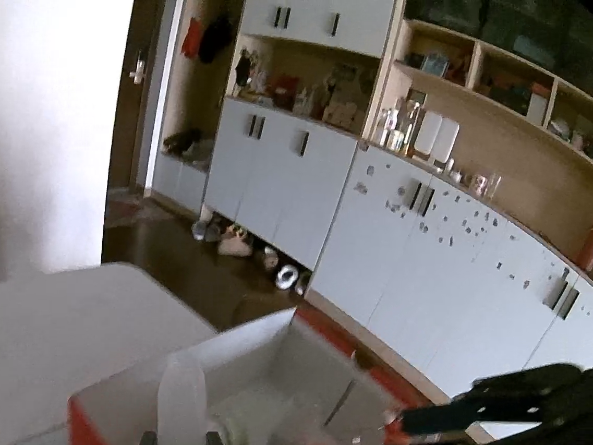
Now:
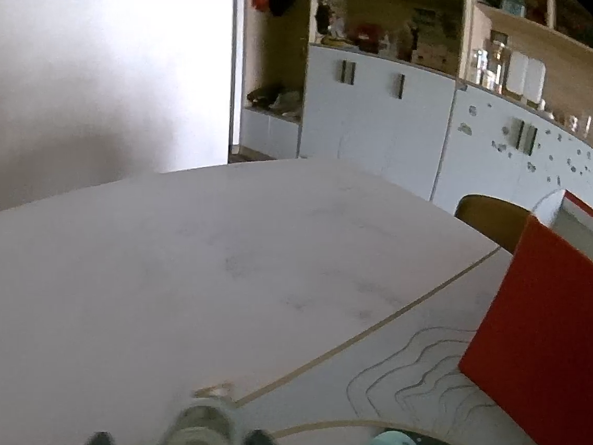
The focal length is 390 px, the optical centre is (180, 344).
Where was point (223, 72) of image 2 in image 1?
[102, 140]
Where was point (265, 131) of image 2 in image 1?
[175, 178]
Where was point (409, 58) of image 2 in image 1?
[320, 114]
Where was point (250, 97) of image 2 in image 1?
[166, 142]
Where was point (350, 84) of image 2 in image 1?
[256, 138]
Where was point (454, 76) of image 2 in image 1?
[357, 136]
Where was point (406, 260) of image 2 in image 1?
[87, 381]
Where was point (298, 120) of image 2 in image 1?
[205, 170]
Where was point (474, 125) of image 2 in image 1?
[371, 185]
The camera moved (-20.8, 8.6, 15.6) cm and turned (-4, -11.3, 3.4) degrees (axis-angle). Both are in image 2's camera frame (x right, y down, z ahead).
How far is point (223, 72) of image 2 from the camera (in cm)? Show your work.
In image 1: (102, 140)
Lens distortion: too large to triangulate
Depth ≈ 97.3 cm
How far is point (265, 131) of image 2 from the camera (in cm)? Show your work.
In image 1: (175, 178)
Lens distortion: too large to triangulate
Depth ≈ 252.4 cm
